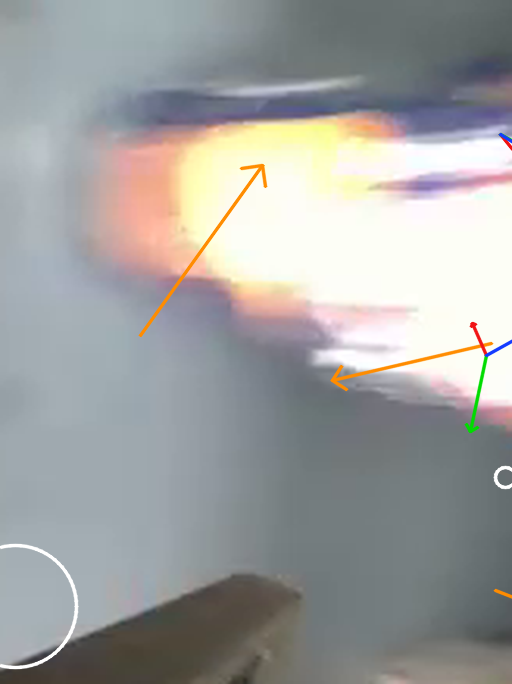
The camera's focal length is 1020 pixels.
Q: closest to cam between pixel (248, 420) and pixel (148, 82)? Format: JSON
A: {"answer": "pixel (148, 82)"}
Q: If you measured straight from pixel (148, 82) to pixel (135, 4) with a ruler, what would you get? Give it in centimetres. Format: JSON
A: {"answer_cm": 2.3}
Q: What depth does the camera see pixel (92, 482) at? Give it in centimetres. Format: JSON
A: {"answer_cm": 30.9}
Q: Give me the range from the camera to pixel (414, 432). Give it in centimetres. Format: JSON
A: {"answer_cm": 39.5}
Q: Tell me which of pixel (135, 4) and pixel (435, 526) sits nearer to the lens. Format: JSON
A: {"answer": "pixel (135, 4)"}
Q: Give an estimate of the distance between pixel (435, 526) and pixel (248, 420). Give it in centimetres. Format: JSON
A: {"answer_cm": 10.4}
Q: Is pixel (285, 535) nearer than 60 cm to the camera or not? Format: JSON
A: {"answer": true}
